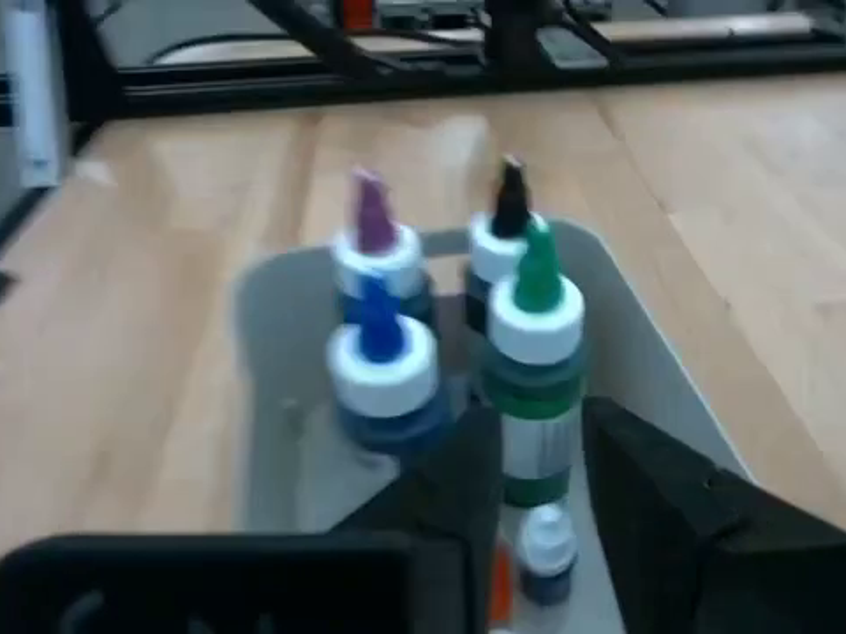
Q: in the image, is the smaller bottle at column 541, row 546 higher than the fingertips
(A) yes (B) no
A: (B) no
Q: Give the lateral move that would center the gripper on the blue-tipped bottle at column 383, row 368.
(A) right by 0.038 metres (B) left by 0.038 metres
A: (B) left by 0.038 metres
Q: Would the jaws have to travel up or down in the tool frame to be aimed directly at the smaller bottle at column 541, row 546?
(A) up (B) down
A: (B) down
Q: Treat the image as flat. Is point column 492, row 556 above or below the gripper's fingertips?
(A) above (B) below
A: (B) below
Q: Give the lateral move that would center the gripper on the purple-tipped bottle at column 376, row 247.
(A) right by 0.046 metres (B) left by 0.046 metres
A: (B) left by 0.046 metres
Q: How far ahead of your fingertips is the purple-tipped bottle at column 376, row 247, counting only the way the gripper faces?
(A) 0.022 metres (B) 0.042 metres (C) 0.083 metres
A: (C) 0.083 metres
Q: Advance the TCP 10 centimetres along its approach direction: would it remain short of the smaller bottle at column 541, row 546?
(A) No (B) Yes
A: (A) No
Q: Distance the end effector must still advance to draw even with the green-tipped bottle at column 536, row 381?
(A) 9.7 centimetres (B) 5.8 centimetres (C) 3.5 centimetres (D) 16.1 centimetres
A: (B) 5.8 centimetres
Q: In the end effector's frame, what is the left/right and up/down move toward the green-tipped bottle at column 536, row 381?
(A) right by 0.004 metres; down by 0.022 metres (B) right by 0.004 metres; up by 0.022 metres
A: (A) right by 0.004 metres; down by 0.022 metres
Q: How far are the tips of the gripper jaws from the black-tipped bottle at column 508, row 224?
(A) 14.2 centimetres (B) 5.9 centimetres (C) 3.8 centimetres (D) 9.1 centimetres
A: (D) 9.1 centimetres
